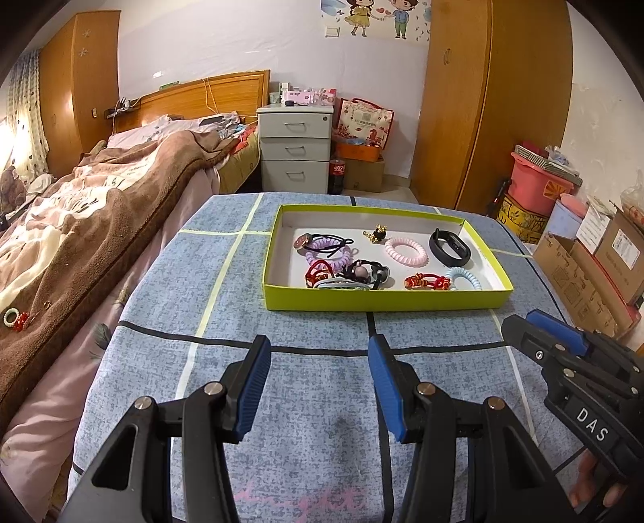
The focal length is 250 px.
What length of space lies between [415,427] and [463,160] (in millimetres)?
1150

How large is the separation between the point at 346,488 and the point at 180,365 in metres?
0.159

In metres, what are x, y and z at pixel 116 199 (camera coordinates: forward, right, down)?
(0.481, -0.546, -0.210)

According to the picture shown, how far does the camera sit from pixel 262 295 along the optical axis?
241 millimetres

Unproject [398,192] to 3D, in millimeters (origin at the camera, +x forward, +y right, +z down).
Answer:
(1644, 580, -609)

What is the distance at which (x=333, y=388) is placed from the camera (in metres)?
0.175

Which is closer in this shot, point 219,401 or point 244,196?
point 219,401

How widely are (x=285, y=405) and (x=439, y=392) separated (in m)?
0.124

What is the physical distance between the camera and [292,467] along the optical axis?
0.130 meters

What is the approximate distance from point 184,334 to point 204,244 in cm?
14.1

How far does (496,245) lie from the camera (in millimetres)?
334

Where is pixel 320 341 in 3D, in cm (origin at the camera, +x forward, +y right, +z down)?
(20.6, 0.2, 5.5)

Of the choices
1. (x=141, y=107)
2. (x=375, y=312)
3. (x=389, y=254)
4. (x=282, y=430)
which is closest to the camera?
(x=282, y=430)

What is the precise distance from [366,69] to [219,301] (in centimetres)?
173.5

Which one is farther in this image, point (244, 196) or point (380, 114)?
point (380, 114)

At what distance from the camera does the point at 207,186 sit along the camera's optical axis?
708 mm

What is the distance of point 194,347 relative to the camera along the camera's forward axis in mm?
189

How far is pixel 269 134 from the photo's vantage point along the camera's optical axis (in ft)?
3.688

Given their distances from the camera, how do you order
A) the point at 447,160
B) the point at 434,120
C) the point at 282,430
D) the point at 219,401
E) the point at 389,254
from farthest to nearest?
the point at 434,120
the point at 447,160
the point at 389,254
the point at 282,430
the point at 219,401

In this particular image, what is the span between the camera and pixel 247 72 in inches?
45.33

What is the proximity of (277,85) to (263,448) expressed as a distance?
72.00 inches

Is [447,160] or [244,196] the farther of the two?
[447,160]

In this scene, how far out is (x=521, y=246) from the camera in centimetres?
34.2
